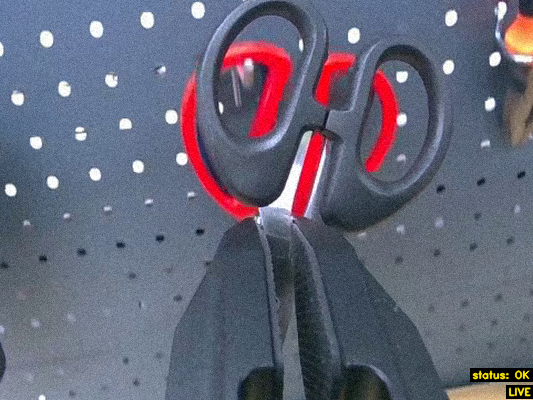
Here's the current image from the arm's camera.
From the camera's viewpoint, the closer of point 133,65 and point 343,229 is point 343,229.
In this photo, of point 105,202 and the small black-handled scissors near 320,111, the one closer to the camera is the small black-handled scissors near 320,111.
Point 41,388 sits 306 millimetres from the camera.
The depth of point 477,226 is 261 millimetres.
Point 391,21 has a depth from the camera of 196 millimetres.
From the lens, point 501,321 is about 309 millimetres away.
